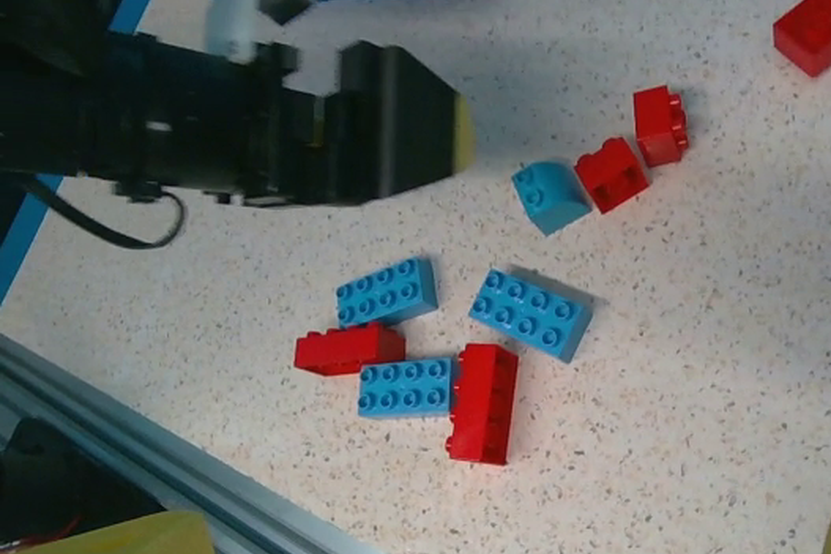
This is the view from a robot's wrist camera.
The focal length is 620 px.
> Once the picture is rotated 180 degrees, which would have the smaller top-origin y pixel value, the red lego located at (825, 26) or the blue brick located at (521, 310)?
the blue brick
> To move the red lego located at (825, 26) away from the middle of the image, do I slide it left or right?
right
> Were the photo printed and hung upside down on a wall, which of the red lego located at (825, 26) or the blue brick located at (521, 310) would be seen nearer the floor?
the red lego
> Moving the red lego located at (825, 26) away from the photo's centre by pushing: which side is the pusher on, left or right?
left
